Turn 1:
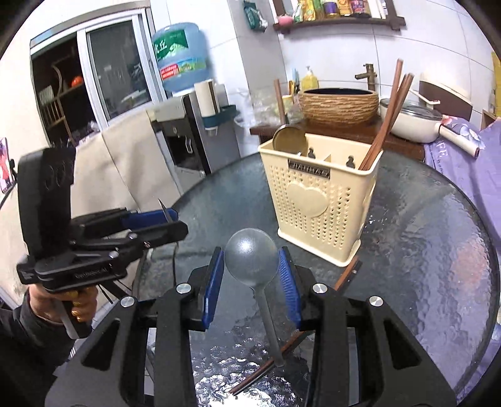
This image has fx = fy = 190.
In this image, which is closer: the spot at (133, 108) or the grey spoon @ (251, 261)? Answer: The grey spoon @ (251, 261)
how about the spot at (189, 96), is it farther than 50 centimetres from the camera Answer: Yep
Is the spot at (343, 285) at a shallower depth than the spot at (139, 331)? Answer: Nope
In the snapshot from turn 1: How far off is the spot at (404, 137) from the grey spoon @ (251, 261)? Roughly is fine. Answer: 74 centimetres
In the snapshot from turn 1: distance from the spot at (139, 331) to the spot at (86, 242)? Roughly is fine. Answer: 10 centimetres
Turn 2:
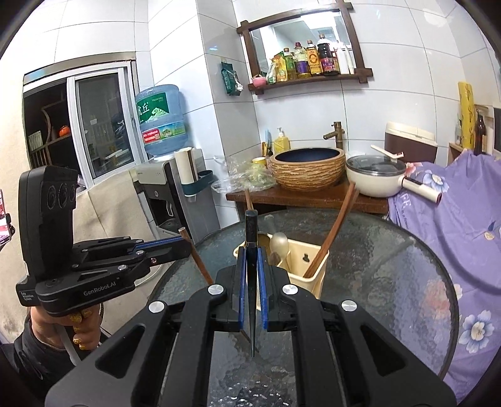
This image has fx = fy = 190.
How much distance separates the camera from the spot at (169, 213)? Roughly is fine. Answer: 104 centimetres
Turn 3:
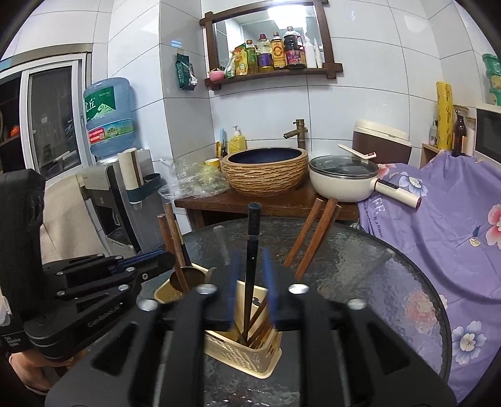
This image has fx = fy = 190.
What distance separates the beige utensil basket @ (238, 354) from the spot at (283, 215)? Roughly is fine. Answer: 56 centimetres
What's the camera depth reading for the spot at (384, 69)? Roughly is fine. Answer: 64 centimetres
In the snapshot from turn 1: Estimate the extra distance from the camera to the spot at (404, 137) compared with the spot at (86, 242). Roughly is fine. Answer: 40 centimetres
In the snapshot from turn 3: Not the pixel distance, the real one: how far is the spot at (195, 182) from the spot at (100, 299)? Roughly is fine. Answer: 83 centimetres
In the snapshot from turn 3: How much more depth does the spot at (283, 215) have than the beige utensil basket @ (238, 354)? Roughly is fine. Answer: 54 centimetres
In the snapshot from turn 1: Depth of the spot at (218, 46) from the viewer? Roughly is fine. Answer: 74 centimetres
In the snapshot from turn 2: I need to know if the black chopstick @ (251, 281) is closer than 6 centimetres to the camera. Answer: Nope
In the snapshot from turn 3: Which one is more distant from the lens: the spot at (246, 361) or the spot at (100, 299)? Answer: The spot at (246, 361)
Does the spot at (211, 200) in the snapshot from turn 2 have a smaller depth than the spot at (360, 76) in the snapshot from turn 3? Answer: Nope
